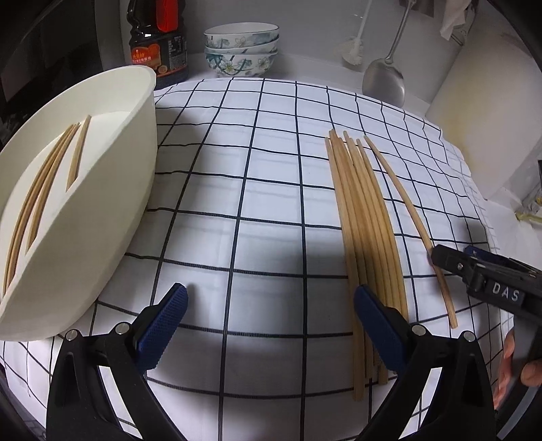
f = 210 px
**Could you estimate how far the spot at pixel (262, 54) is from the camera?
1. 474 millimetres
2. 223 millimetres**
2

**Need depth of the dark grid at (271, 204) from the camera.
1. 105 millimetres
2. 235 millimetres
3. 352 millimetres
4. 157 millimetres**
4

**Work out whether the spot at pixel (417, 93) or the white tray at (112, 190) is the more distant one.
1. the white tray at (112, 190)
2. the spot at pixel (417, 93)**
2

